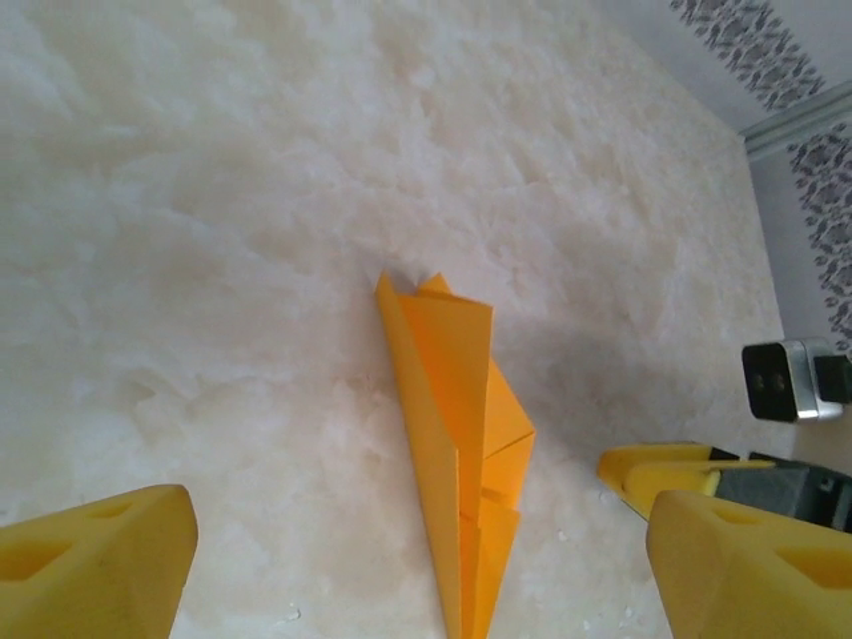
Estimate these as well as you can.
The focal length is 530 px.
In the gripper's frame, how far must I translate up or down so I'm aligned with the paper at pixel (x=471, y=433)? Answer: Go 6.8 cm down.
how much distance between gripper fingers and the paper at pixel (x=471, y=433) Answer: 13.3 cm, roughly.
